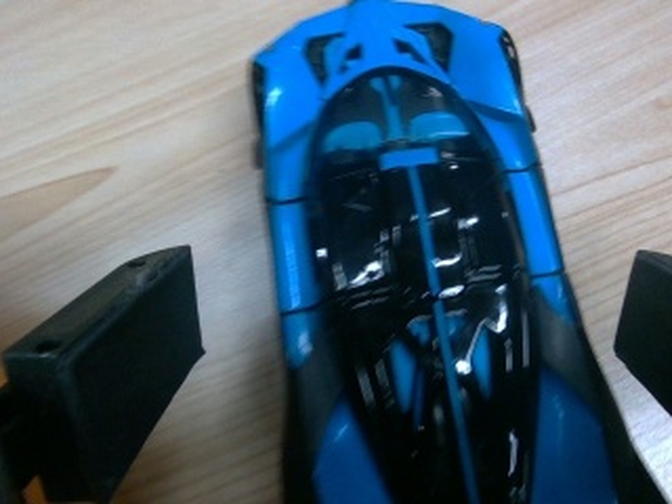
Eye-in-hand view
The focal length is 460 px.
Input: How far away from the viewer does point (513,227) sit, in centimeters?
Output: 9.2 centimeters
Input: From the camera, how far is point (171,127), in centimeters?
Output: 13.9 centimeters
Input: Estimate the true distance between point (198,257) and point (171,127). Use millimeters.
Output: 42 millimeters
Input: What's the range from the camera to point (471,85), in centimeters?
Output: 10.3 centimeters
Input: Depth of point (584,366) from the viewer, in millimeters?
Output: 83 millimeters
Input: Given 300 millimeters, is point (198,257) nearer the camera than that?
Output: yes
